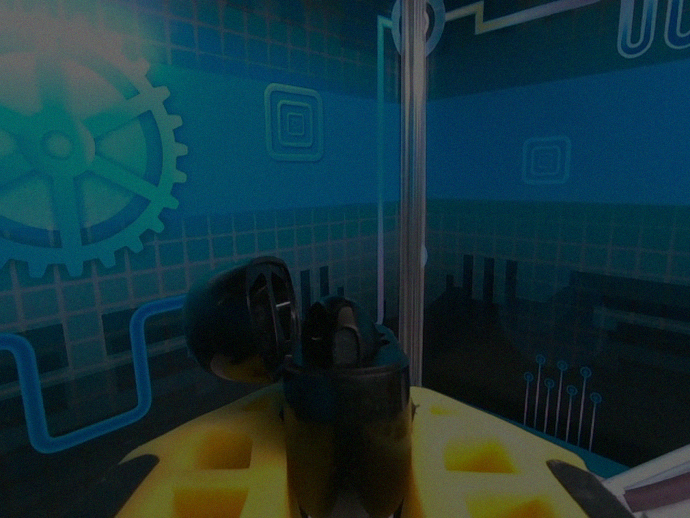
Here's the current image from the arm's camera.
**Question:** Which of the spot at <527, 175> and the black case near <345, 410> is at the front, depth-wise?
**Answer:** black case near <345, 410>

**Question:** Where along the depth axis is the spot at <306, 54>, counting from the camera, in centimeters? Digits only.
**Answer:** 66.7

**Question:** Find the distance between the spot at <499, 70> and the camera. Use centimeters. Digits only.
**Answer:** 71.4

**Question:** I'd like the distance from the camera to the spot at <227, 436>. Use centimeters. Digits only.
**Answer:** 7.1

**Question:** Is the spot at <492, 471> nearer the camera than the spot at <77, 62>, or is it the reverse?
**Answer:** spot at <492, 471>

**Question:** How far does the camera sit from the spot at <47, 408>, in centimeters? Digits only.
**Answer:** 47.2

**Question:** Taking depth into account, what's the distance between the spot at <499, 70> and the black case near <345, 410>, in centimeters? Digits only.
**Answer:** 78.5

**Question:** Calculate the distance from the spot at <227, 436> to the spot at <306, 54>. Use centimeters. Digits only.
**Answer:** 69.6

